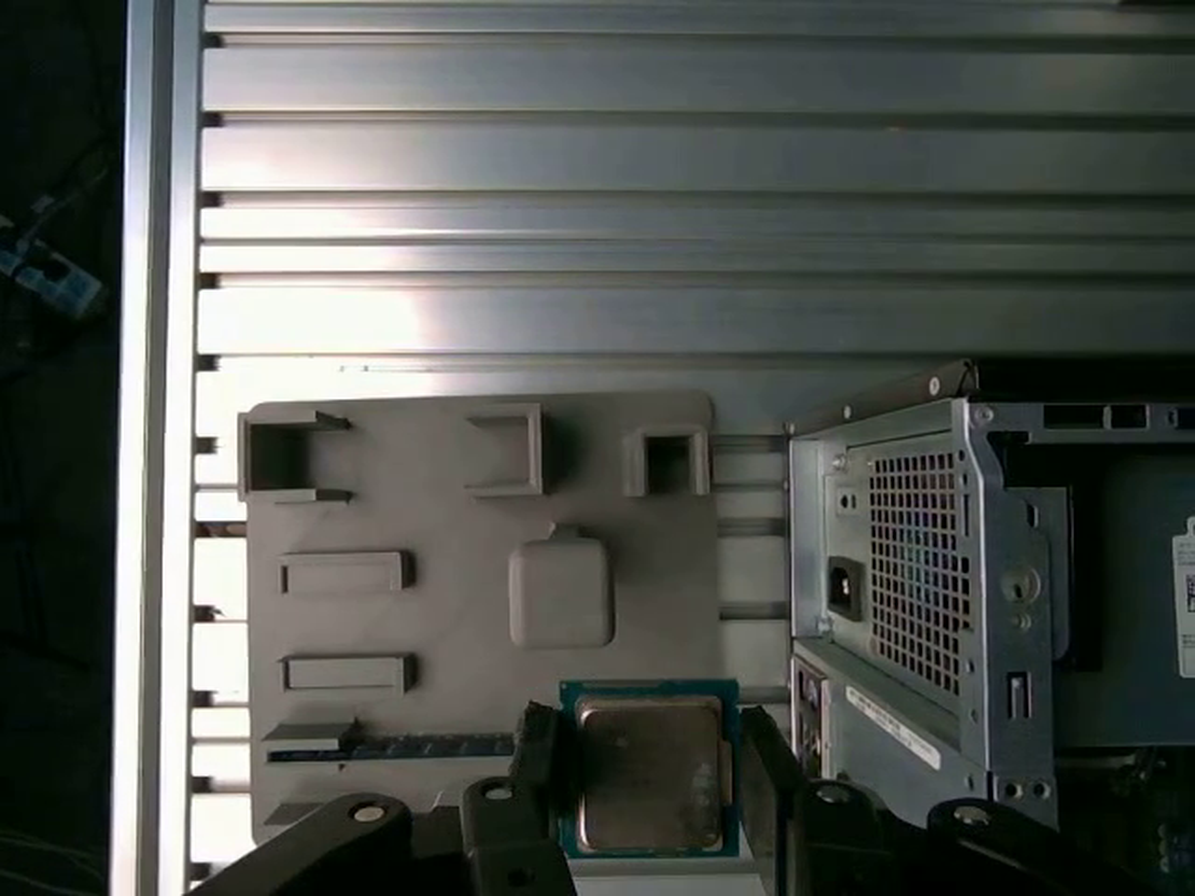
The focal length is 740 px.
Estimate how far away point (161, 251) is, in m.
0.354
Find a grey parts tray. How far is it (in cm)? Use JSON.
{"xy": [458, 555], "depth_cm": 34.0}
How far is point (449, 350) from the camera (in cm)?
35.2
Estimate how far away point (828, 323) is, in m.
0.351
